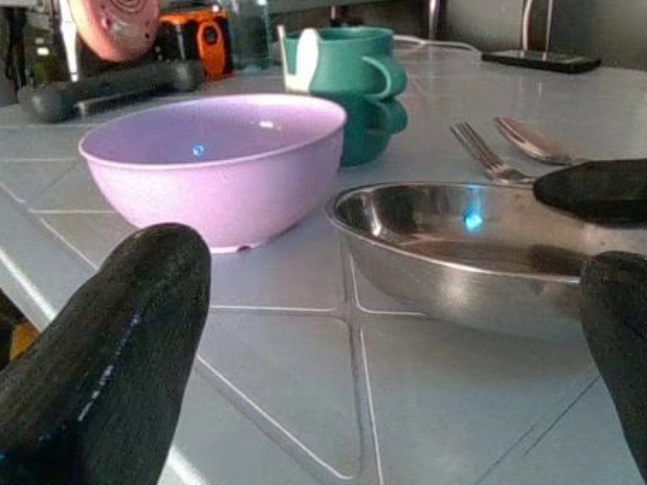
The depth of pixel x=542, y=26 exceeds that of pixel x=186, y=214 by 70.2cm.
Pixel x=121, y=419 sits 6.6cm from the camera.
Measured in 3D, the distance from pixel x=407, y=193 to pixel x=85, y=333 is 24.3cm.
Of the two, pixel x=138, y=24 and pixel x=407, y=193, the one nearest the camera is pixel x=407, y=193.
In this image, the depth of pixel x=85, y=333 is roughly 6.7cm.
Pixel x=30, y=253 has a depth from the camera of 33.9cm.
